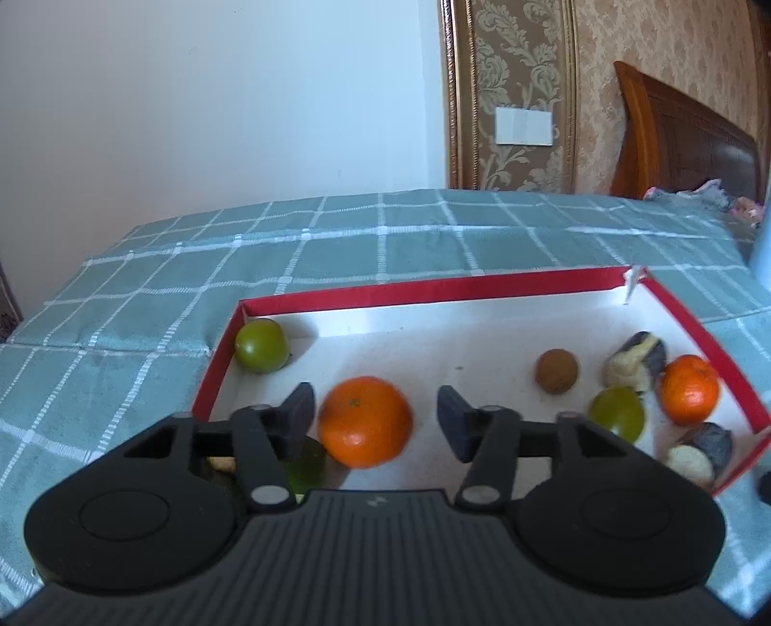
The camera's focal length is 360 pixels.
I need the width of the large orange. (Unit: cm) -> 4.2 centimetres
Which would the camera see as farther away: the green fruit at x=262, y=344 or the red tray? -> The red tray
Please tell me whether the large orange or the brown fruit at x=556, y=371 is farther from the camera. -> The brown fruit
